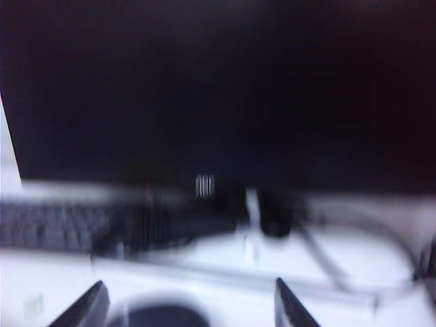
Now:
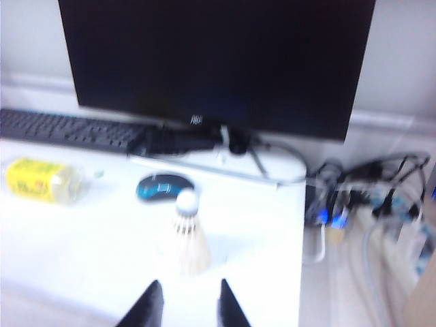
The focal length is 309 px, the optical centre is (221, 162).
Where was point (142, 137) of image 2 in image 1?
[118, 224]
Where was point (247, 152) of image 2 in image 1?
[292, 233]
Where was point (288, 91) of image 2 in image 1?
[372, 117]
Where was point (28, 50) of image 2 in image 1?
out of view
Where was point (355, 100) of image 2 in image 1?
out of view
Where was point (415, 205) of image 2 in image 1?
out of view
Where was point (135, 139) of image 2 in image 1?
[107, 227]
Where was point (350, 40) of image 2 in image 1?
out of view
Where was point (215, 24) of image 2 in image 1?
[226, 17]
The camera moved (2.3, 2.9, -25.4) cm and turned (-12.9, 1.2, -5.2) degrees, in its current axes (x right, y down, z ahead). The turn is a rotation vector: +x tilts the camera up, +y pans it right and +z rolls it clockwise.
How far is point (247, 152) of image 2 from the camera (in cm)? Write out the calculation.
Match in image 1: (292, 233)
Lens distortion: small
With the camera's turn undone = (292, 233) rotated by (12.9, -1.2, 5.2) degrees = (280, 168)
Disparity in x = 280 - 247 = 33 px
Pixels from centre = 280 - 221 = 59 px
Depth = (focal length * move right - pixels from centre * move ahead) / disparity = (309 * 2.3 - 59 * (-25.4)) / 33 = (710.7 - (-1498.6)) / 33 = 2209.3 / 33 = 66.9 cm
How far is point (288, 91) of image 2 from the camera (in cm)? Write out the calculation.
Match in image 1: (372, 117)
Lens distortion: small
With the camera's turn undone = (372, 117) rotated by (12.9, -1.2, 5.2) degrees = (379, 58)
Disparity in x = 379 - 288 = 91 px
Pixels from centre = 379 - 221 = 158 px
Depth = (focal length * move right - pixels from centre * move ahead) / disparity = (309 * 2.3 - 158 * (-25.4)) / 91 = (710.7 - (-4013.2)) / 91 = 4723.9 / 91 = 51.9 cm
